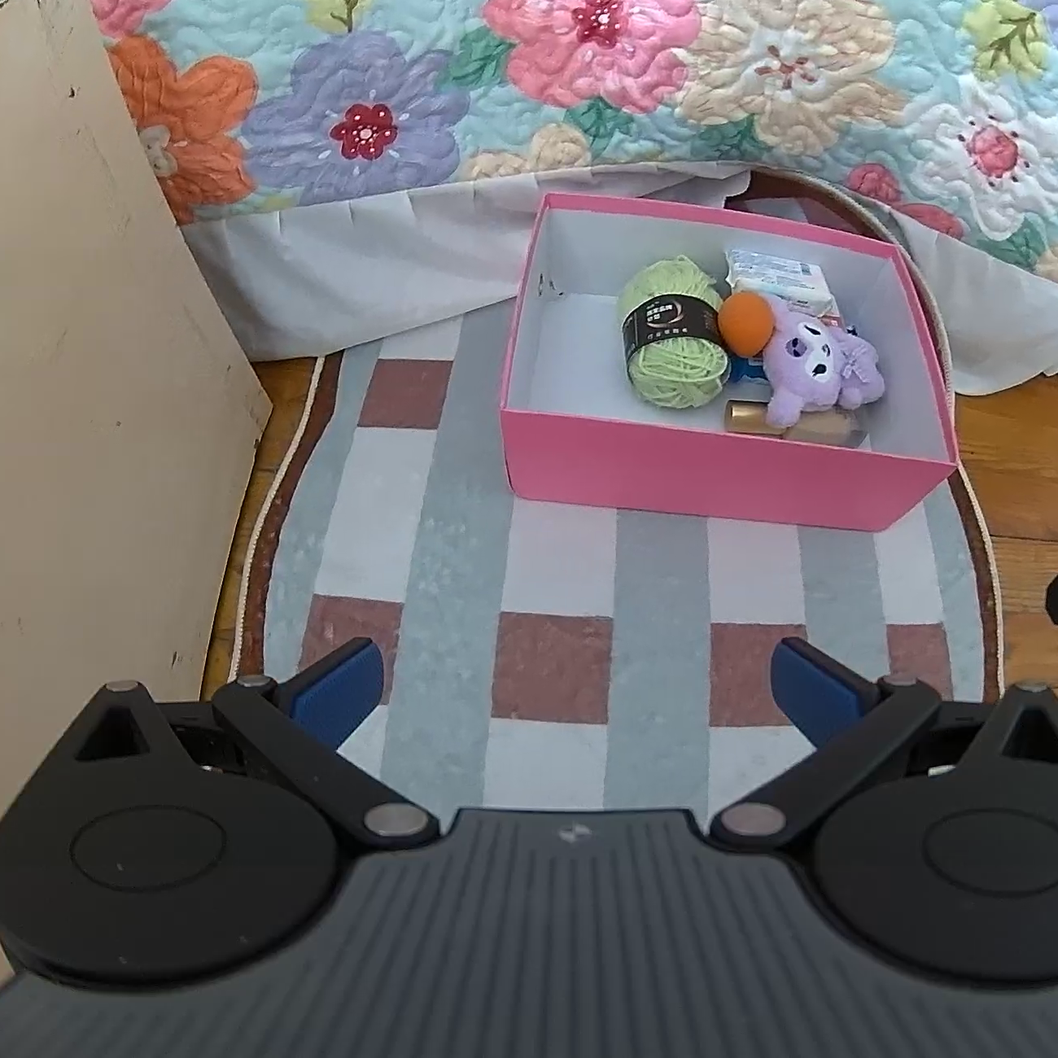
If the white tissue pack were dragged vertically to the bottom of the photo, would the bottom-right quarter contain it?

yes

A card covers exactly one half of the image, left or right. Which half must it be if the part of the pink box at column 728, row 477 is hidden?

right

